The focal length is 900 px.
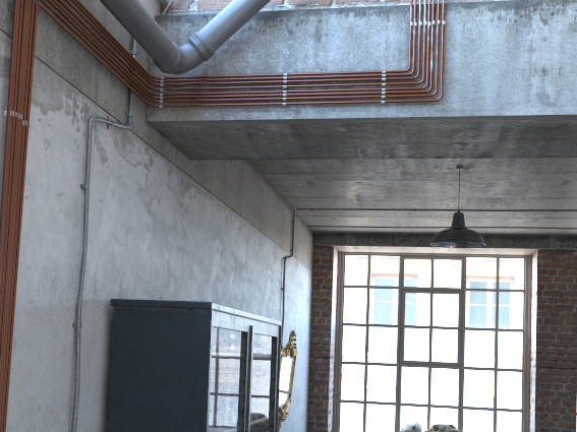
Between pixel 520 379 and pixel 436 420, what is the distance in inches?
54.9

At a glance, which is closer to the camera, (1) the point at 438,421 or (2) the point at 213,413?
(2) the point at 213,413

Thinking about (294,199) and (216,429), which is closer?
(216,429)

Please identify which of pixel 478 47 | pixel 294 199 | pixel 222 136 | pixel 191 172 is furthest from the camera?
pixel 294 199

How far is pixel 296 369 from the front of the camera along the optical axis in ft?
39.8

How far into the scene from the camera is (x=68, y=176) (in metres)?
4.35

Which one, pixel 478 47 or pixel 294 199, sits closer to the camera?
pixel 478 47

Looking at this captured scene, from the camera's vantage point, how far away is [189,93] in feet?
18.0

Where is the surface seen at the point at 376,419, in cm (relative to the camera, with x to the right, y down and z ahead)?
(136, 315, 1395)

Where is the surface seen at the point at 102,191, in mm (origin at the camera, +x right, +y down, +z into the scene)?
(-1000, -132, 4805)

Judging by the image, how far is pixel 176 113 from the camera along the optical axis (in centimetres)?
552

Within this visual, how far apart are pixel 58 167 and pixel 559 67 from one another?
9.28 ft

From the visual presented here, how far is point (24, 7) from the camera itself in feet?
12.4

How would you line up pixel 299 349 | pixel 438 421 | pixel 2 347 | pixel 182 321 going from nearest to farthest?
pixel 2 347 → pixel 182 321 → pixel 299 349 → pixel 438 421

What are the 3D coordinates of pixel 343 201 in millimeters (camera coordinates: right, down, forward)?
(652, -165, 10932)

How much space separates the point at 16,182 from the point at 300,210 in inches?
319

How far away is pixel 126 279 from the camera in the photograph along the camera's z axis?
5203mm

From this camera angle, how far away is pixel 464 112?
5255mm

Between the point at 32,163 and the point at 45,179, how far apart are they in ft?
0.51

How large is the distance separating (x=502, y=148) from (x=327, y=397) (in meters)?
8.01

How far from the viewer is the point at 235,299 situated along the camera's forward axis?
323 inches

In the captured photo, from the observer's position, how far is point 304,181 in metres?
9.75

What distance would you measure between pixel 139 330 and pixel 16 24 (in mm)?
1803
